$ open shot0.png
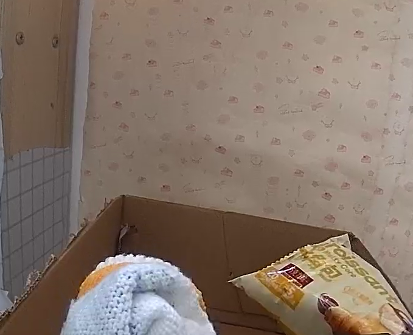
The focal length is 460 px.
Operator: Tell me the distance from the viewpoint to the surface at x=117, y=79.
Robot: 442 millimeters.
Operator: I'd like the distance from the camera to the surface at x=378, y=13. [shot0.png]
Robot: 394 millimeters.
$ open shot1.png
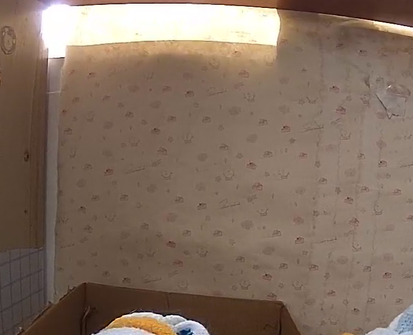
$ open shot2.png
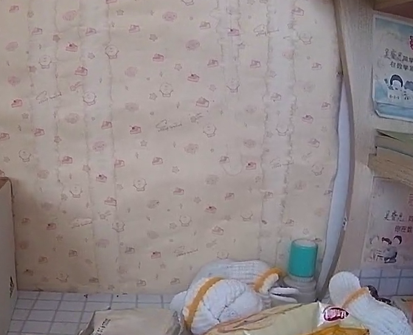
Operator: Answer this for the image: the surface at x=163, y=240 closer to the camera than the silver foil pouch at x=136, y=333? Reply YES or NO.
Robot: NO.
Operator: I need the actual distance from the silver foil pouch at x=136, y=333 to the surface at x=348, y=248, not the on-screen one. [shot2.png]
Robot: 227 millimeters.
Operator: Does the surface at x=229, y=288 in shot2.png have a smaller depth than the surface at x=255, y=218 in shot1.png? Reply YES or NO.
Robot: YES.
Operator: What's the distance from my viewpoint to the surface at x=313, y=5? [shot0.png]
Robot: 406 millimeters.
